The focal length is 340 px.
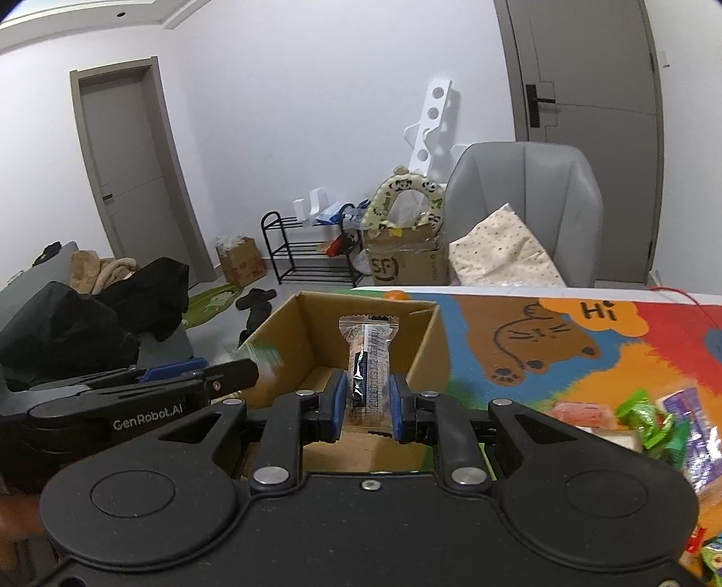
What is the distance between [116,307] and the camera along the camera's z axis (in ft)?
3.846

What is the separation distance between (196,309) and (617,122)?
2985 mm

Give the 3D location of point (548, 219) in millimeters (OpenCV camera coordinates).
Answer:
(518, -229, 868)

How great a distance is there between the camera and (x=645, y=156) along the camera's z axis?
123.4 centimetres

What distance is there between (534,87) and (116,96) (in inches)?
110.88

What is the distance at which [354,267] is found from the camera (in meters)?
2.180

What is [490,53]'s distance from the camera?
132.4cm

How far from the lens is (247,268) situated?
2471 mm

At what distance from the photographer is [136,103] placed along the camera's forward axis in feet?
6.063

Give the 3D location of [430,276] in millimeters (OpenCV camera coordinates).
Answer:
(319, -120, 1782)

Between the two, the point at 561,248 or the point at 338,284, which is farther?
the point at 338,284

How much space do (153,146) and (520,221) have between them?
2679 mm

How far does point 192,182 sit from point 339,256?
1434mm

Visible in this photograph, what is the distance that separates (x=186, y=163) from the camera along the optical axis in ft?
7.469

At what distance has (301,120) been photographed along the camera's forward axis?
1897 millimetres

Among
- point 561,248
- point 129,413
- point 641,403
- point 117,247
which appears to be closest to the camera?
point 129,413

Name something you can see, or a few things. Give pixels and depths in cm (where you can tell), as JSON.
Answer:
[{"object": "grey armchair", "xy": [528, 199], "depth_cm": 89.6}, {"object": "open cardboard box", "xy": [293, 334], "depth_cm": 35.4}, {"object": "clear-wrapped snack bar", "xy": [368, 361]}, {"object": "patterned cushion", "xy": [501, 258], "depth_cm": 89.1}, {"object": "bright cartoon mat", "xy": [564, 352], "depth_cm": 34.5}, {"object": "black wire rack", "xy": [307, 249]}]

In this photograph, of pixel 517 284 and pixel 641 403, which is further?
pixel 517 284
